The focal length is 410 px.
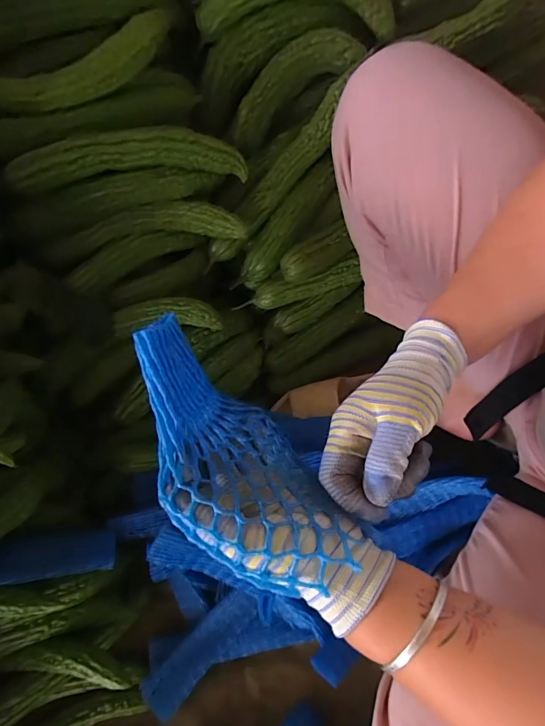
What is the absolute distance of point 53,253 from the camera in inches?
22.35

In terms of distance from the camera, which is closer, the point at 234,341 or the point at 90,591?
the point at 90,591

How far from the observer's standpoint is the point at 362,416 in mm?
262

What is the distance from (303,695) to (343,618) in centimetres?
42.4

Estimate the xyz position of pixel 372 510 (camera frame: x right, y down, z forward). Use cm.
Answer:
(6.3, 9.5, 24.1)

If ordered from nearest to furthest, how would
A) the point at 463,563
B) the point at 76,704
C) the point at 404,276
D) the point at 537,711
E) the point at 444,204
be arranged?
the point at 537,711, the point at 463,563, the point at 444,204, the point at 404,276, the point at 76,704

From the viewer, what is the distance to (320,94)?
62.1 cm

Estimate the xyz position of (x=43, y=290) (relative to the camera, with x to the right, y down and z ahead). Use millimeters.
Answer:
(-275, -80, 529)

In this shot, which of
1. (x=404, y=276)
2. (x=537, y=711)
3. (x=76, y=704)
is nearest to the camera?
(x=537, y=711)

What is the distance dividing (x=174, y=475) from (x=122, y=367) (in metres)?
0.40

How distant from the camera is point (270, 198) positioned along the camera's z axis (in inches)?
22.64

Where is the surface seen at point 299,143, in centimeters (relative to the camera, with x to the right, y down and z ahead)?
(3.8, -27.1, 56.9)

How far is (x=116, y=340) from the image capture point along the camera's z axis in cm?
59.2

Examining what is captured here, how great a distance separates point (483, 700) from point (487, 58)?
0.75 meters

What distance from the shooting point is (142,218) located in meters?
0.57

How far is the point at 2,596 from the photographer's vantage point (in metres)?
0.43

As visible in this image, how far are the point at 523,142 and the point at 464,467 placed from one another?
38.7 cm

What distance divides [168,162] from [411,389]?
42.0cm

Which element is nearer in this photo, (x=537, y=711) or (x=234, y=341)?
(x=537, y=711)

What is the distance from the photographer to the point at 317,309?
0.62 metres

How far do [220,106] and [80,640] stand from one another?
708mm

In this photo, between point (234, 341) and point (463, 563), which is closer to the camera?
point (463, 563)

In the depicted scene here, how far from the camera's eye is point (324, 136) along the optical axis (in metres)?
0.57
